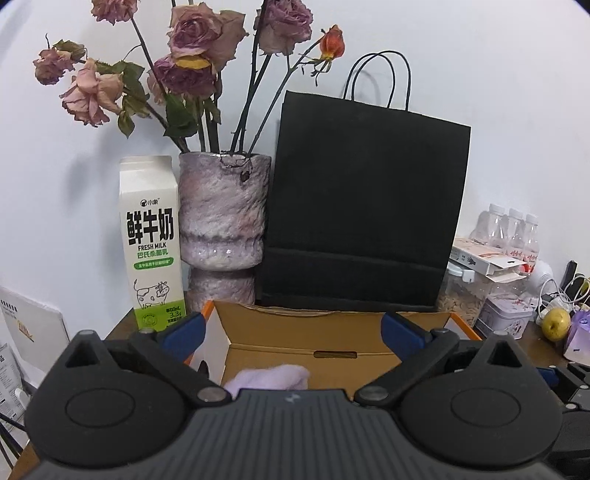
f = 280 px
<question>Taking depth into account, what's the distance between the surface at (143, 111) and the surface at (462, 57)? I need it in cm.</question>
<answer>53.7</answer>
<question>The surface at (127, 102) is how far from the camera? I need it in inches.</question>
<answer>9.5</answer>
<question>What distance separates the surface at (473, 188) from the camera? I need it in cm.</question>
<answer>43.1</answer>
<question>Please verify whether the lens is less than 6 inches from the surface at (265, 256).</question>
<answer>no</answer>
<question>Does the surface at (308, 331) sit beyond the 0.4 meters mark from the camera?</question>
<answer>no</answer>
